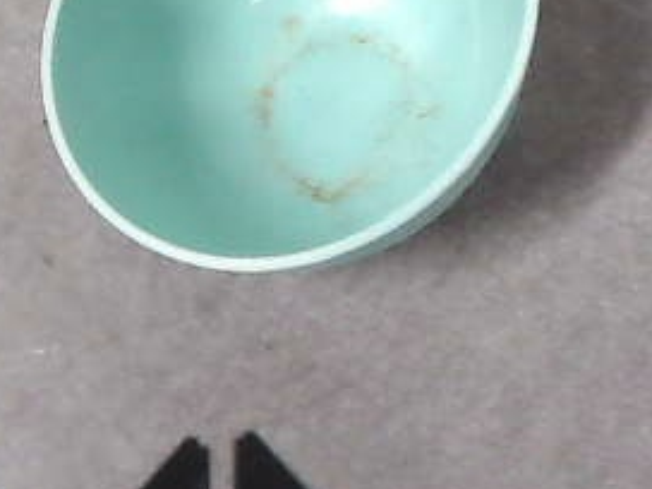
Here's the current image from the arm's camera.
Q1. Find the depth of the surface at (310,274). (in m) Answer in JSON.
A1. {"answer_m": 0.289}

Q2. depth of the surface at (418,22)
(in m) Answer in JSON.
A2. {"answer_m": 0.293}

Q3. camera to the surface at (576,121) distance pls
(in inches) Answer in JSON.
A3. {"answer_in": 11.0}

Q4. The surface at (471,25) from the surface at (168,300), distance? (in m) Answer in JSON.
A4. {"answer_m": 0.109}

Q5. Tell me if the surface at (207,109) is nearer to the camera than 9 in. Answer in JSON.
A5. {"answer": false}

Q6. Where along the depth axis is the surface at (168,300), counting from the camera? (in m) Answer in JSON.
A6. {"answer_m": 0.298}

